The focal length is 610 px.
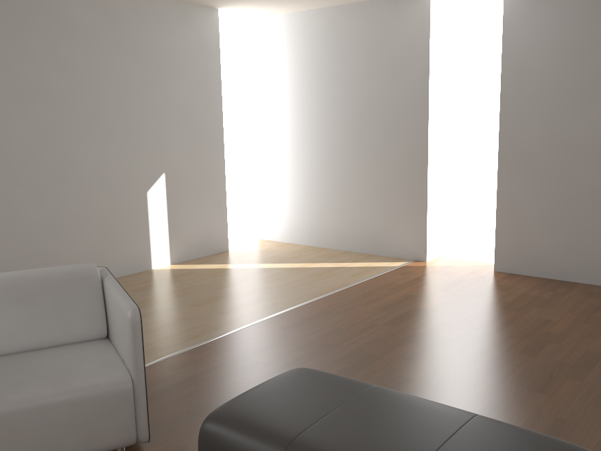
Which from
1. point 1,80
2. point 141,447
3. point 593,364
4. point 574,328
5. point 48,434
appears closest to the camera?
point 48,434

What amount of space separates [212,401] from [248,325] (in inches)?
46.6

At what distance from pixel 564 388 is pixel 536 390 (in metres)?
0.16

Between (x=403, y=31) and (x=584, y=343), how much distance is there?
11.4ft

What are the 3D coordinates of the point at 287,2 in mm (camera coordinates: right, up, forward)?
(-126, 2239, 6138)

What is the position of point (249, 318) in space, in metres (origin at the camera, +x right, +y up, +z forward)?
(-0.37, -0.68, 4.44)

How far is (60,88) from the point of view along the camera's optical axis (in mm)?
5156

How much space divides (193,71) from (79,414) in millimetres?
4449

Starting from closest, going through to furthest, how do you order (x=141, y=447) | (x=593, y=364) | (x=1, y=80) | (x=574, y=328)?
1. (x=141, y=447)
2. (x=593, y=364)
3. (x=574, y=328)
4. (x=1, y=80)

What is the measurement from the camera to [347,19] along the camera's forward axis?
628 centimetres

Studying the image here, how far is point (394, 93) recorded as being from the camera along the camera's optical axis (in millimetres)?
6049

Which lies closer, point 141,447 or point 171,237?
point 141,447

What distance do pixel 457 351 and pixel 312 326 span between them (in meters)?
1.03

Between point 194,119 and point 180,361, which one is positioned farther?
point 194,119

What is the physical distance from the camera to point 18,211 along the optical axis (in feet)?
16.3

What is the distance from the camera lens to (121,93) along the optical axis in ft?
18.4

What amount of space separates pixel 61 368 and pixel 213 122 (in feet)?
13.9

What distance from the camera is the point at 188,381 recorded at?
3.39 metres

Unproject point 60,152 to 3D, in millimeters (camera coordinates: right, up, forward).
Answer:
(-2023, 613, 5204)

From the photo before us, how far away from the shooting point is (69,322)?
2.95 meters

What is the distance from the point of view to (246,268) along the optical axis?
237 inches

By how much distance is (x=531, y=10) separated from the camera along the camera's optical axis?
16.8 ft

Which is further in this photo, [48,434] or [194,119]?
[194,119]
